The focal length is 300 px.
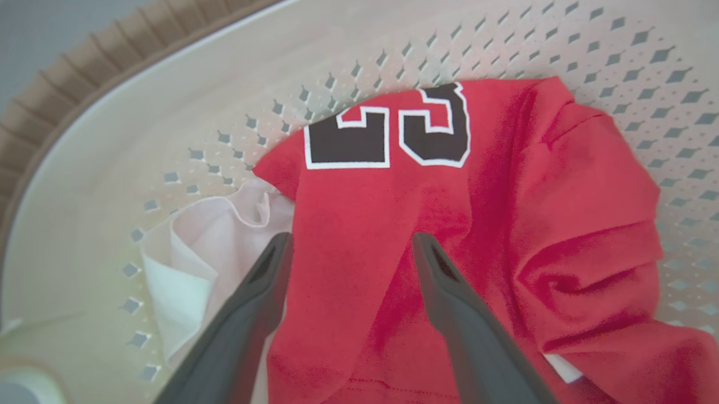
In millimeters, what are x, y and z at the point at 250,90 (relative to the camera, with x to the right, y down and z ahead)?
(-35, -36, 96)

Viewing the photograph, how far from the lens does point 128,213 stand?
0.311ft

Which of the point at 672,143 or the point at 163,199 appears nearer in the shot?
the point at 163,199

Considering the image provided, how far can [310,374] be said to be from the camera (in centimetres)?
13.6

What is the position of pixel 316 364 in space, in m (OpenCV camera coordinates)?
(-0.019, 0.073, 0.136)

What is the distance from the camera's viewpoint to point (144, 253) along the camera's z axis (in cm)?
10.1

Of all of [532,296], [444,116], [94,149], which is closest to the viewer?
[94,149]

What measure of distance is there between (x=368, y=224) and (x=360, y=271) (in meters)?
0.021

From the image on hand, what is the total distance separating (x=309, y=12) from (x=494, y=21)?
90mm

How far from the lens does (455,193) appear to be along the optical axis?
5.74 inches

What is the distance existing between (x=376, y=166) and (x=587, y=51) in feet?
0.414

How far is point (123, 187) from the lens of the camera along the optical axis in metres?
0.089

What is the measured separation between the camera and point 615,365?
11.9 cm

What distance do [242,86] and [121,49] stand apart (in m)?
0.032

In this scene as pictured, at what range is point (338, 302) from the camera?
0.444 ft

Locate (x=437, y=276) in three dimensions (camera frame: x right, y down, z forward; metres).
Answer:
(0.020, 0.019, 0.078)

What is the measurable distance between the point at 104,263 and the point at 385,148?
111mm

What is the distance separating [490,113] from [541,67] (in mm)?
46

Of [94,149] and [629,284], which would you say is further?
[629,284]

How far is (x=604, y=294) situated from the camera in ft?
0.412

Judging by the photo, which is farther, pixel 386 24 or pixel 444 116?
pixel 444 116

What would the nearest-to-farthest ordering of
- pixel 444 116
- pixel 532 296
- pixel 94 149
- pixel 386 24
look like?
pixel 94 149
pixel 386 24
pixel 532 296
pixel 444 116

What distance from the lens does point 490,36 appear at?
13.7cm
